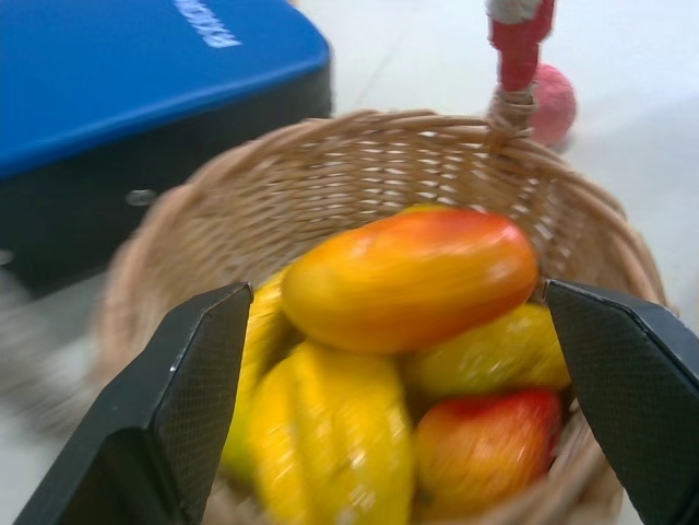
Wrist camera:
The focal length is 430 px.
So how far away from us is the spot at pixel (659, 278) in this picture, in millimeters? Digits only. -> 144
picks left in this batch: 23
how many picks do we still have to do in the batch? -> 23 picks
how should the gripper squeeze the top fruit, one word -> Gently
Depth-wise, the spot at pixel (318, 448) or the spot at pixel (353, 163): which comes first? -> spot at pixel (318, 448)
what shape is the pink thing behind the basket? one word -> Round
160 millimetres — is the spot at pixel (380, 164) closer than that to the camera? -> no
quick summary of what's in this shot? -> A wicker basket holding yellow and orange-red fruit sits on a pale surface beside a blue and black box, with dark gripper fingers reaching in.
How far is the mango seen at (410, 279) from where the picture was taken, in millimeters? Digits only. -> 151
